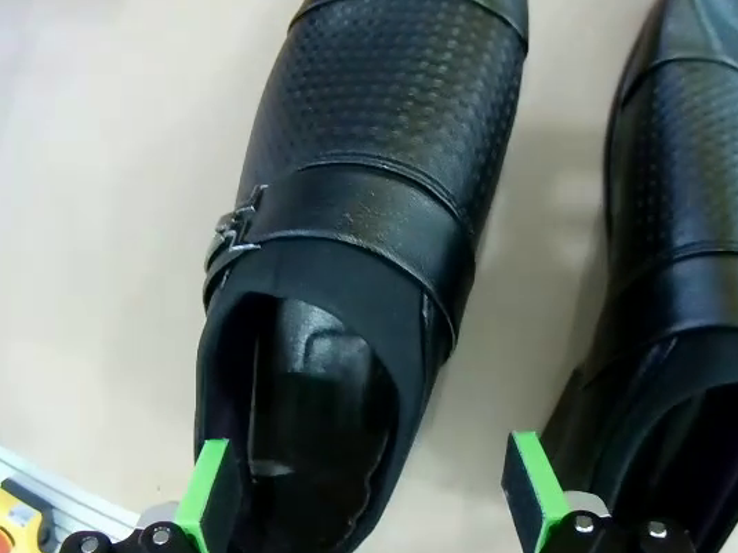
shallower of the spot at (140, 501) and the spot at (451, 337) ... the spot at (451, 337)
distance the spot at (599, 363) to the spot at (451, 337) ... 55 millimeters
greater camera distance (the spot at (151, 338), the spot at (695, 6)) ... the spot at (151, 338)
further back: the spot at (451, 137) or the spot at (24, 291) ... the spot at (24, 291)
range to the spot at (599, 363) ... 153 millimeters
